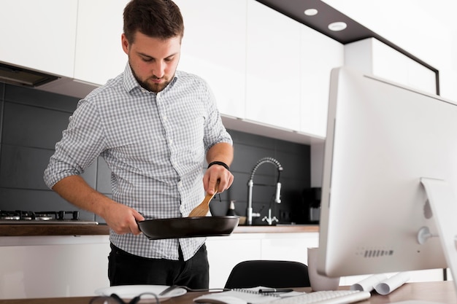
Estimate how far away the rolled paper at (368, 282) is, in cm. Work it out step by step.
Edge pixels: (353, 290), (384, 274)
Actual size ~ 9.0 cm
Size in the image = sqrt((384 - 353)**2 + (290 - 274)**2) = 35 px
Focal length ~ 510 px
Depth = focal length * actual size / size in the image = 510 * 9.0 / 35 = 131.1 cm
